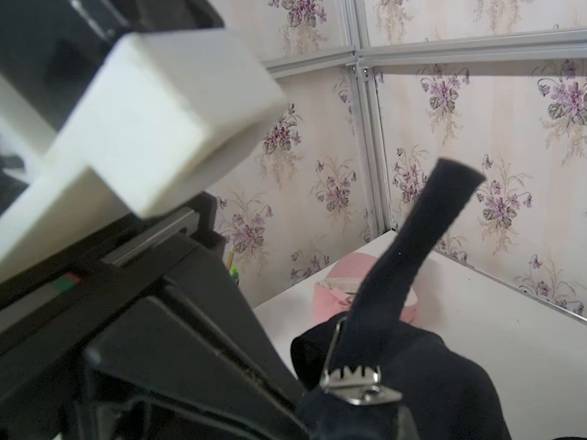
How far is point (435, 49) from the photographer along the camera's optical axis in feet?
1.813

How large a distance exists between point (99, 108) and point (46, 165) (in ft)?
0.067

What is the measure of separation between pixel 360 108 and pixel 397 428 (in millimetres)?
787

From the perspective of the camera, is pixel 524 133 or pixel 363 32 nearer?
pixel 524 133

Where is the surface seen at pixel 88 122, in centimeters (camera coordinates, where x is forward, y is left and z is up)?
(7.5, 3.4, 1.6)

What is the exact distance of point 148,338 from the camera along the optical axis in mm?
112

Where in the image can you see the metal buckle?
(358, 382)

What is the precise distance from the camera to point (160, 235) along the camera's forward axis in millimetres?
145

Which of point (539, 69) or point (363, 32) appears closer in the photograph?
point (539, 69)

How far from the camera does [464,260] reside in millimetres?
705

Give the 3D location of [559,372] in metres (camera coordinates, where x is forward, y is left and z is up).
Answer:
(0.420, -0.359, -0.195)

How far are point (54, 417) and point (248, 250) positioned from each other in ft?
2.253

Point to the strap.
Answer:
[420,234]

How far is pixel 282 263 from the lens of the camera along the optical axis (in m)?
0.842

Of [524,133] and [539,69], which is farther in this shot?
[524,133]

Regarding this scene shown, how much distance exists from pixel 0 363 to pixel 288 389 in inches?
2.75

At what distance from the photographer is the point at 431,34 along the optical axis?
0.605 meters

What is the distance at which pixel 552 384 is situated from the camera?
41.1 centimetres

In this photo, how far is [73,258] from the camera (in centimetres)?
12.4
